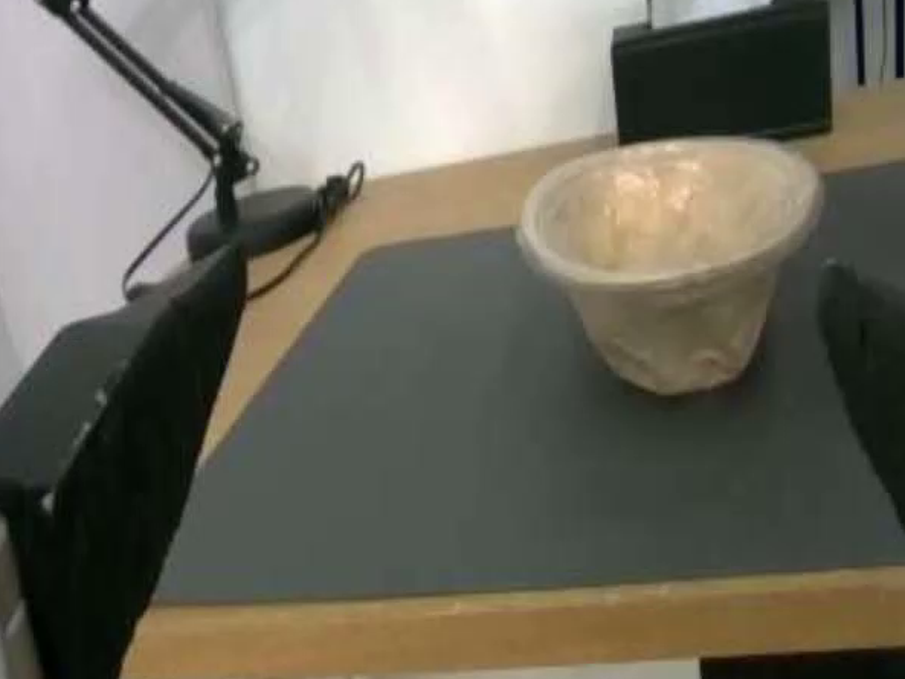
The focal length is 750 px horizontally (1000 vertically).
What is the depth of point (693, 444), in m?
0.348
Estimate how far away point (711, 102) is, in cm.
70.4
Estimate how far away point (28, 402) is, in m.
0.089
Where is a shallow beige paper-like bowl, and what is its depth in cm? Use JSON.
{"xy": [664, 237], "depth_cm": 44.8}
